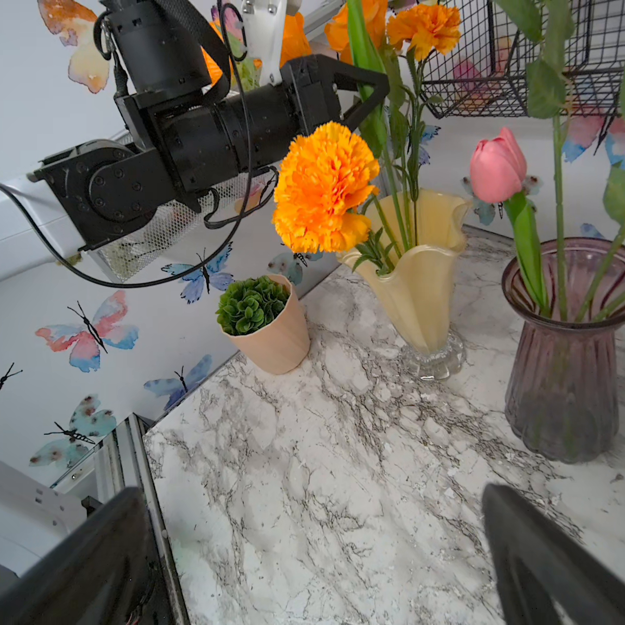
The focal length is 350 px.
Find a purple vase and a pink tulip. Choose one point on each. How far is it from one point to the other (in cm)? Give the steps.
Purple vase: at (561, 402), depth ≈ 31.7 cm
Pink tulip: at (499, 170), depth ≈ 24.0 cm
Offset across the image ≈ 19.5 cm
Depth offset = 31.7 − 24.0 = 7.7 cm
Distance = √(offset across the image² + depth offset²) = √(19.5² + 7.7²) = 21.0 cm
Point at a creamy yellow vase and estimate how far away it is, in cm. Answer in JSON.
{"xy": [412, 291], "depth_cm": 37.6}
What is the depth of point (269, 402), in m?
0.593
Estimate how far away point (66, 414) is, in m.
0.635
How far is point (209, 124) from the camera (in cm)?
25.3
